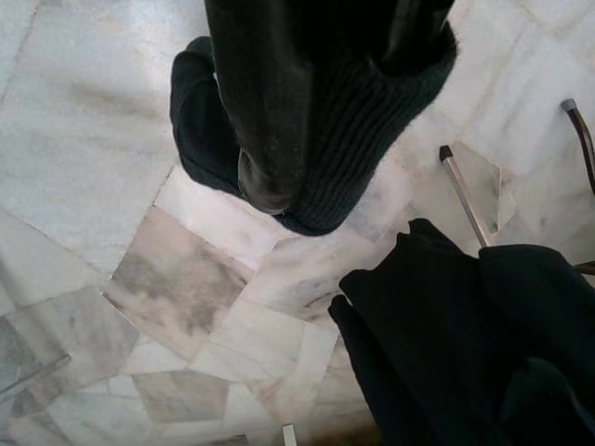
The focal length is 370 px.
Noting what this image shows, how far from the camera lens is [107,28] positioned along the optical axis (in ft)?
2.212

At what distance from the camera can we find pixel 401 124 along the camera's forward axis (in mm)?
72

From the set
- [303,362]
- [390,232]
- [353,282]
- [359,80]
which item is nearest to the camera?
[359,80]

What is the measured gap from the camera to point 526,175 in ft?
3.258

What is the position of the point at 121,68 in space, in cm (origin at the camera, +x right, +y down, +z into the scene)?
(-33.4, -30.1, 70.7)

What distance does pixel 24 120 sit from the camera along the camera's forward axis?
2.356 ft

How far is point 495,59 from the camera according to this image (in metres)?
0.834

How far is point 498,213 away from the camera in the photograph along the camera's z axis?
103.5 centimetres

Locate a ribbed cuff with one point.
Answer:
(372, 111)

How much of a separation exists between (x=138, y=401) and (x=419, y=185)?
1.038 meters

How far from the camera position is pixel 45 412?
1.080m

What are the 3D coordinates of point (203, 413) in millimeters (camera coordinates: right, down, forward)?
(-310, 611, 1220)

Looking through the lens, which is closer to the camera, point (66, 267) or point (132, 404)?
point (66, 267)

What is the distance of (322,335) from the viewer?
1138 millimetres

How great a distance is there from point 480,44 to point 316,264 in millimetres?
635

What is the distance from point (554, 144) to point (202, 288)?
98.8cm

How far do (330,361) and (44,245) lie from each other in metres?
0.861
